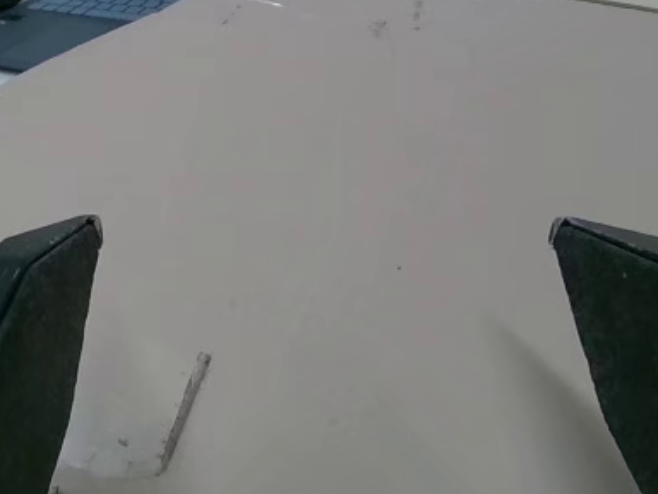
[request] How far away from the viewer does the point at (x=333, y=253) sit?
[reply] around 16.5 cm
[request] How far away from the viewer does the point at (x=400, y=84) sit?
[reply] around 23.4 cm
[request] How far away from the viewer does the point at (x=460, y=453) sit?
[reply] around 12.3 cm
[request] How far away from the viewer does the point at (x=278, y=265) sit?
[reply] around 16.2 cm
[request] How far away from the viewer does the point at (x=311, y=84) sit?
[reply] around 23.4 cm
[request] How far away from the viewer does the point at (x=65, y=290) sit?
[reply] around 8.7 cm
